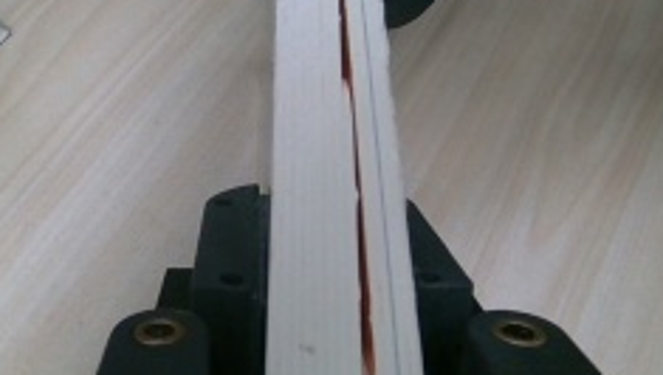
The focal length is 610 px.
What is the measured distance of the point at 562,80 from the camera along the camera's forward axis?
0.846 feet

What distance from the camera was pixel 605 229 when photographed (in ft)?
0.743

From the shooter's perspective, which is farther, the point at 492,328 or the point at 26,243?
the point at 26,243

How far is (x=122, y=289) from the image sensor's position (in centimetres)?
18.8

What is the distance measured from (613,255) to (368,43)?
0.511ft

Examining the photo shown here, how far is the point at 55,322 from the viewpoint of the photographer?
17.9 cm

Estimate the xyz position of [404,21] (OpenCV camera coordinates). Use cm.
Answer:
(2.0, -4.6, 17.7)

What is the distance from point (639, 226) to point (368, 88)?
16.9 cm

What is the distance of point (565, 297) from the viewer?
21.1cm

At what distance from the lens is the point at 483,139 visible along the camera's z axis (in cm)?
23.8

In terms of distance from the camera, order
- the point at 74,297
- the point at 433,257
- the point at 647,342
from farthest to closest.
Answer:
the point at 647,342 → the point at 74,297 → the point at 433,257

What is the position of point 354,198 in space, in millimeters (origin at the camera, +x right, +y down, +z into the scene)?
(3, 2, 86)

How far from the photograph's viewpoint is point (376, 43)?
0.341 ft

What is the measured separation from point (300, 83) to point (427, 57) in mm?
165

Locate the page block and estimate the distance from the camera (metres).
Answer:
(320, 83), 0.098 metres

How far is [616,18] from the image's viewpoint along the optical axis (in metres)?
0.279

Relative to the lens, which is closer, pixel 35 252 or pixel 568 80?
pixel 35 252

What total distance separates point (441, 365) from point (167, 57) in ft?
0.611
